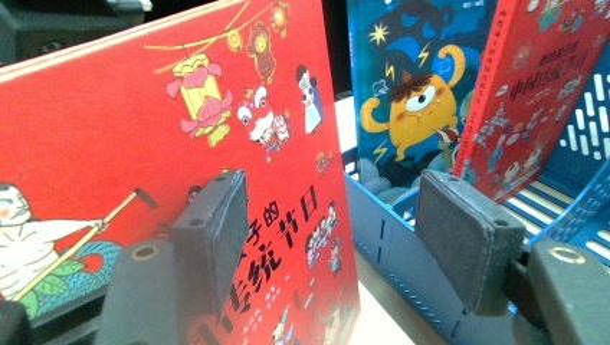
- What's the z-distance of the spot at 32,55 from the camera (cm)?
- Roughly 12.6 cm
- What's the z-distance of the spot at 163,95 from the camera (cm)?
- Roughly 9.6 cm
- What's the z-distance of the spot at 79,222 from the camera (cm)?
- Roughly 8.4 cm
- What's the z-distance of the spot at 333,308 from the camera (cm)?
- Roughly 21.3 cm
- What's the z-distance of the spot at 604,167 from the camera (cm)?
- Roughly 21.8 cm
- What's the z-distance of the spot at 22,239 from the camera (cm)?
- Roughly 7.5 cm
